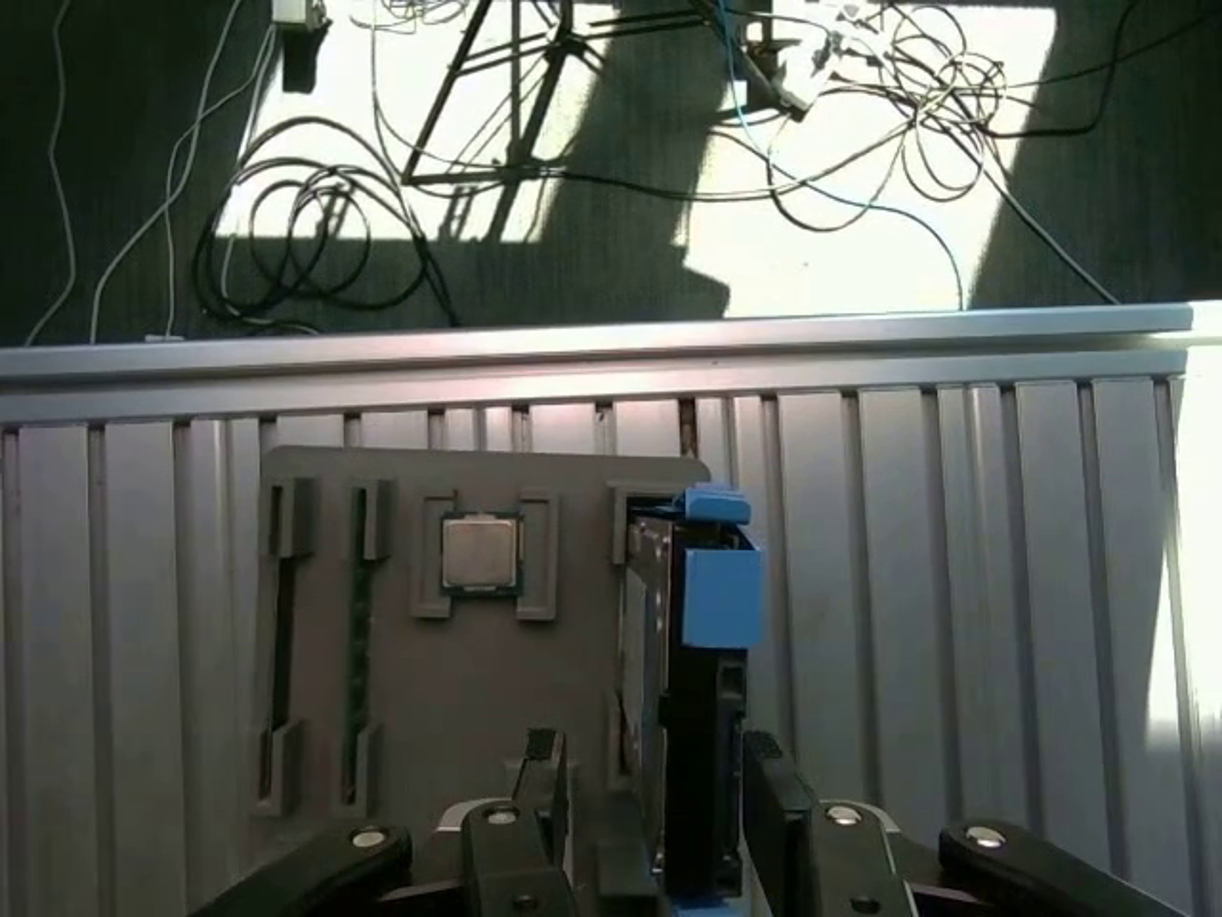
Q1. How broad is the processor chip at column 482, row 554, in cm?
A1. 3.3 cm

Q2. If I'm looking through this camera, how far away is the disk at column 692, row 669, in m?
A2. 0.203 m

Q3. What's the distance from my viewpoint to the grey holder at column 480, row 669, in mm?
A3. 345 mm

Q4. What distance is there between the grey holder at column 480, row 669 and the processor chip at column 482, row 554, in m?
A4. 0.054 m

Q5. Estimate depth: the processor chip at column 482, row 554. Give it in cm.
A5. 33.7 cm

